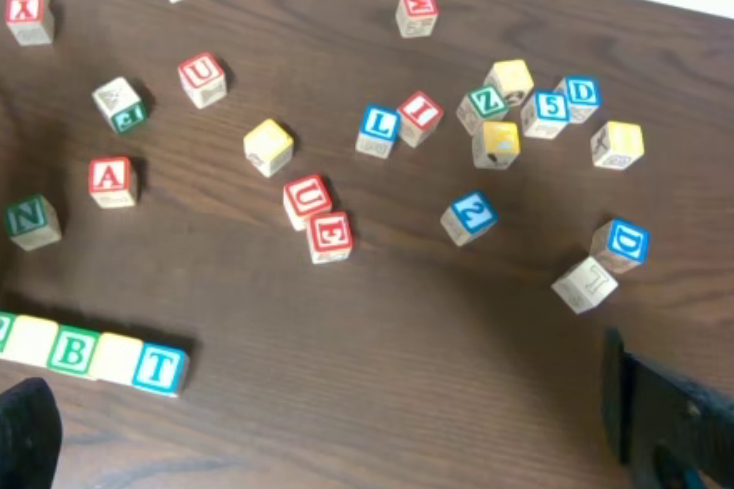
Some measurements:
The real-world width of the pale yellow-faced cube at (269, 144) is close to 36 mm.
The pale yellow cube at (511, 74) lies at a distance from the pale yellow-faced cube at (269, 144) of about 231 mm.
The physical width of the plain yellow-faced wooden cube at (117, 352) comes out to 30 mm.
